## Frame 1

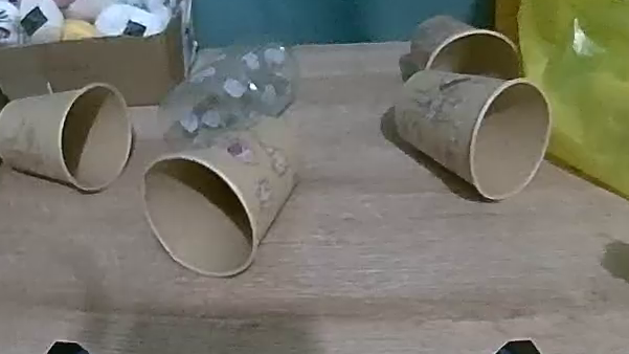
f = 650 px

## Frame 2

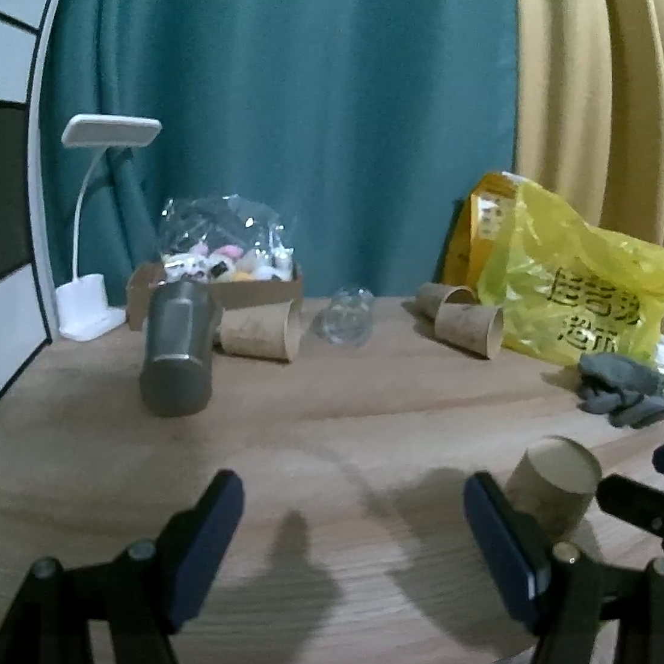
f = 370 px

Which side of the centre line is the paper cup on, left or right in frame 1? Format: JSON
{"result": "left"}
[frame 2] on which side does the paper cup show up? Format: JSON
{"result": "right"}
